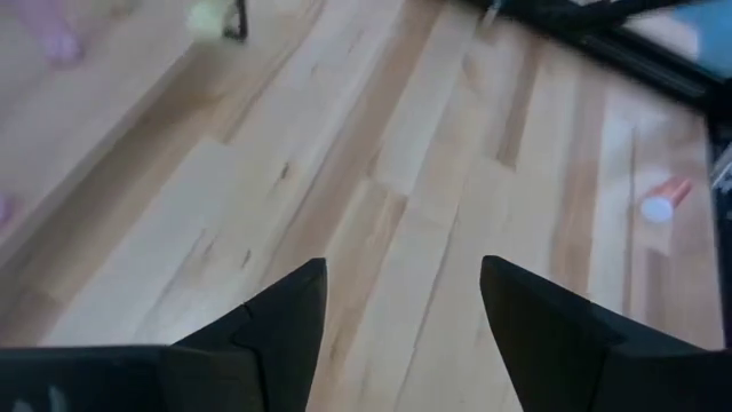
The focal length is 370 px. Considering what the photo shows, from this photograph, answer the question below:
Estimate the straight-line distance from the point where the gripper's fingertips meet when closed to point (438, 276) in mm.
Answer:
196

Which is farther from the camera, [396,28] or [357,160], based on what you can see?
[396,28]

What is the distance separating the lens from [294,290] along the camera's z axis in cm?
8.1

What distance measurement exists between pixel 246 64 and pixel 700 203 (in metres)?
0.50

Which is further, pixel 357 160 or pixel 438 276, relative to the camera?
pixel 357 160

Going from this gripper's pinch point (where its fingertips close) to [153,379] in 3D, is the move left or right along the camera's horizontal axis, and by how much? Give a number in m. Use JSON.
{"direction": "left", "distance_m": 0.031}

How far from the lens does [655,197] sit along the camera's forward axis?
39.0 centimetres

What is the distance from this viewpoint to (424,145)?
34.8cm

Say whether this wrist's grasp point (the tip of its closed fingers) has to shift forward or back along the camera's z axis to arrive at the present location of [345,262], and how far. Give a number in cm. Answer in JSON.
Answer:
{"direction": "forward", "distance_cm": 17.6}

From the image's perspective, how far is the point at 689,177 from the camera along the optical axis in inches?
16.43

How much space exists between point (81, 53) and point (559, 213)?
409 millimetres

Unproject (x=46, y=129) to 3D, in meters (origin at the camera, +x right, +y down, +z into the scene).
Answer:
(-0.200, -0.049, 0.227)

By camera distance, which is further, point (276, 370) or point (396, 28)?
point (396, 28)

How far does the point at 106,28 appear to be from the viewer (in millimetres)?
267

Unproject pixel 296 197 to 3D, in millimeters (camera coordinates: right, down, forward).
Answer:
(-58, -10, 298)

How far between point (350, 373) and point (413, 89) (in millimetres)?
269

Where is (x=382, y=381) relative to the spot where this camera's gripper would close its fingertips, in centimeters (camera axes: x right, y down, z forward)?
(-0.1, 10.0, 14.7)

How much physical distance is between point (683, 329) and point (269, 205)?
38.1 cm

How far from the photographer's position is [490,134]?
14.68 inches

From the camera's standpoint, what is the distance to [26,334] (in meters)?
0.22

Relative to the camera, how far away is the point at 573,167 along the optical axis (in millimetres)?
381

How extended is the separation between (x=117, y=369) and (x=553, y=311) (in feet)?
0.23

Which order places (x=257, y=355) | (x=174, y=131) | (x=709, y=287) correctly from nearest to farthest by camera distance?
1. (x=257, y=355)
2. (x=174, y=131)
3. (x=709, y=287)

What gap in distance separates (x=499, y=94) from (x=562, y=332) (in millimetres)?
377

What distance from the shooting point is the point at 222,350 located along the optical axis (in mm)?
57

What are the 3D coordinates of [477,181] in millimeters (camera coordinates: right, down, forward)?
(101, -26, 346)

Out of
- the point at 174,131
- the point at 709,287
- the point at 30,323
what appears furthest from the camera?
the point at 709,287
